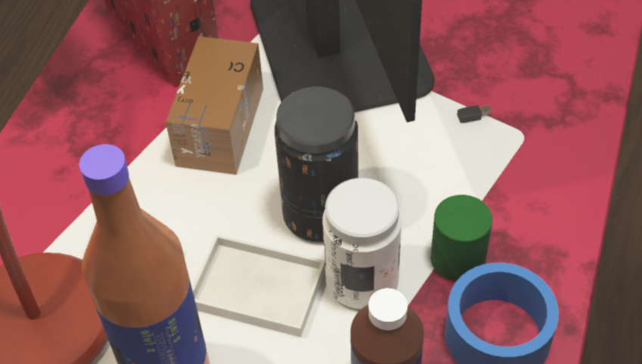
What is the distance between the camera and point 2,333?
3.052 feet

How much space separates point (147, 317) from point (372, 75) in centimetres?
45.8

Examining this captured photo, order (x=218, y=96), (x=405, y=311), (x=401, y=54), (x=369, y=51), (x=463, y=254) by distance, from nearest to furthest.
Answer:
(x=405, y=311) < (x=401, y=54) < (x=463, y=254) < (x=218, y=96) < (x=369, y=51)

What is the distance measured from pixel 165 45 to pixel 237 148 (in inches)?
5.66

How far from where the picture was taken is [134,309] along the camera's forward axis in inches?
29.81

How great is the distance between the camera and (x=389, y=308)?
2.618ft

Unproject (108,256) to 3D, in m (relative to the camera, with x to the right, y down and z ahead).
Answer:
(-0.151, 0.053, 0.732)

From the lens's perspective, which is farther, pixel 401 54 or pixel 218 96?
pixel 218 96

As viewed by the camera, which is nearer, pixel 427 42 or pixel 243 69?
pixel 243 69

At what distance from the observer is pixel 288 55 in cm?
115.0

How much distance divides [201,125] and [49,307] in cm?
22.5

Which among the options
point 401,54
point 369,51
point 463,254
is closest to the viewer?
point 401,54

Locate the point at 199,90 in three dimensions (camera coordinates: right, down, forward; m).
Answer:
(-0.122, -0.092, 1.037)

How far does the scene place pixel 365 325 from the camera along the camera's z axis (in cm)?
81.5

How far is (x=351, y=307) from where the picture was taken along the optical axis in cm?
94.9

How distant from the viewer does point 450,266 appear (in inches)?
37.52

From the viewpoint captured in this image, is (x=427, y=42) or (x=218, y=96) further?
(x=427, y=42)

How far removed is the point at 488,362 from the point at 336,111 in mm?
254

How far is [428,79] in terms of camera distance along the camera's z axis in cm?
112.0

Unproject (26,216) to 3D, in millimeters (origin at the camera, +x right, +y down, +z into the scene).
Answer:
(-296, 35, 1036)

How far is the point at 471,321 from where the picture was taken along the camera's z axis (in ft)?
3.098

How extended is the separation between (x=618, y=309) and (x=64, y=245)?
0.999 meters

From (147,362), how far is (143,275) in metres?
0.110
